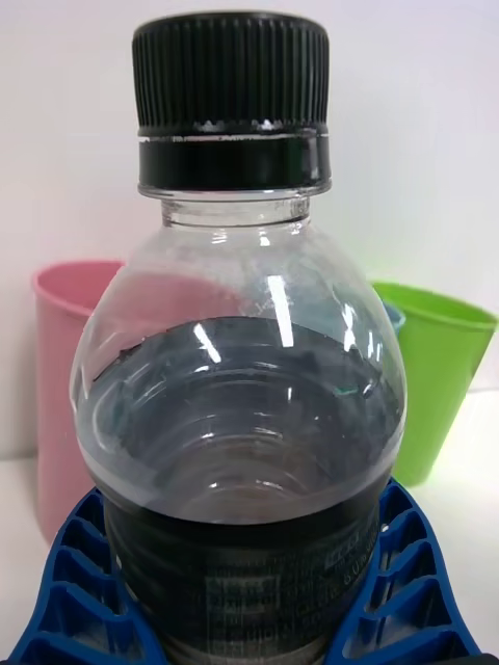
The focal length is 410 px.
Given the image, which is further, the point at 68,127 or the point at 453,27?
the point at 453,27

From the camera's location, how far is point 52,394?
11.42 inches

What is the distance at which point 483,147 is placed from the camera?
532mm

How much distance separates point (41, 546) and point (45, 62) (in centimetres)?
38.4

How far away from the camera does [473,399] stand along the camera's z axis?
78.7 centimetres

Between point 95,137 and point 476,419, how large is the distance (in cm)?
72.1

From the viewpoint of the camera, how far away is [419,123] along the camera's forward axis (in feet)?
1.548

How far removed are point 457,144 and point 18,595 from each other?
2.131ft

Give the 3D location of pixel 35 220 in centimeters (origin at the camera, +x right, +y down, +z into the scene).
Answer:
(-18.1, -9.7, 34.6)

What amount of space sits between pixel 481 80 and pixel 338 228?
0.813ft

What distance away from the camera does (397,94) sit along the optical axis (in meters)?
0.444

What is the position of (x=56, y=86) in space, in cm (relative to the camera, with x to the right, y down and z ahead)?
(-14.8, -19.2, 31.3)

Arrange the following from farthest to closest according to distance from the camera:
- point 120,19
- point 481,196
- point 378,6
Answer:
point 481,196
point 378,6
point 120,19

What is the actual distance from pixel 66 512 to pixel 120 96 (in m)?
0.339

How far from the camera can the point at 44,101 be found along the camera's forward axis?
314mm

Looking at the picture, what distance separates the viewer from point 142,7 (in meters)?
0.317

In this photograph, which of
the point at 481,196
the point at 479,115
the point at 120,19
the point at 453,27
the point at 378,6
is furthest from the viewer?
the point at 481,196

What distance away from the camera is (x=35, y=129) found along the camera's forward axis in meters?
0.319

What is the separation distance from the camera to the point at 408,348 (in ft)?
1.445

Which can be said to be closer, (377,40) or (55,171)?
(55,171)

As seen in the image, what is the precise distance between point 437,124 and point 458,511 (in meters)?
0.462

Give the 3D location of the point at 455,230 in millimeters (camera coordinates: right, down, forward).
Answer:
(295, -149, 577)

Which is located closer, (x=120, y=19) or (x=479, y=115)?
(x=120, y=19)
